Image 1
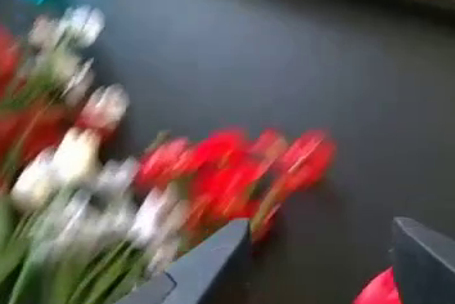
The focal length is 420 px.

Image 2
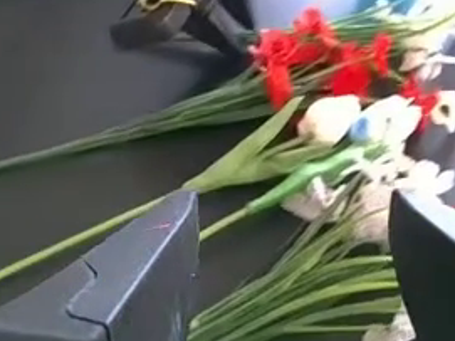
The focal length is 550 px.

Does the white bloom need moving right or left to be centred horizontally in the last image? left
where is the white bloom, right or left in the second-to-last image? left
